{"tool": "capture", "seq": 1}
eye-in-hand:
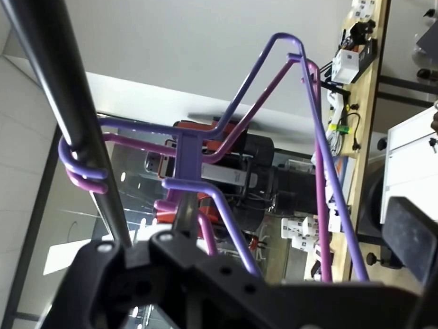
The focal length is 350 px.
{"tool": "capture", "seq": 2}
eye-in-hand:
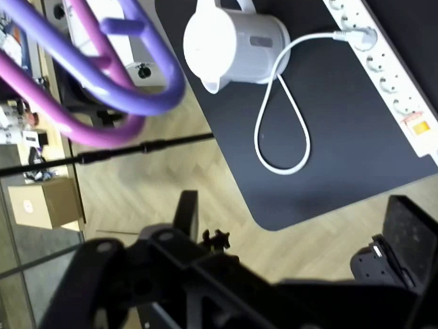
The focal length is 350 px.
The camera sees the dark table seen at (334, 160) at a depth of 0.7 metres.
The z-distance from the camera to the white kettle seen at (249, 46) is 0.6 metres.
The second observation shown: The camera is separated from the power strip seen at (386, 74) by 0.6 metres.
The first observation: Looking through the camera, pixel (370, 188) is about 2.2 metres away.
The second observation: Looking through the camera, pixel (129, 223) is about 2.5 metres away.
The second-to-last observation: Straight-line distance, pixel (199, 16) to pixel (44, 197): 1.9 metres.
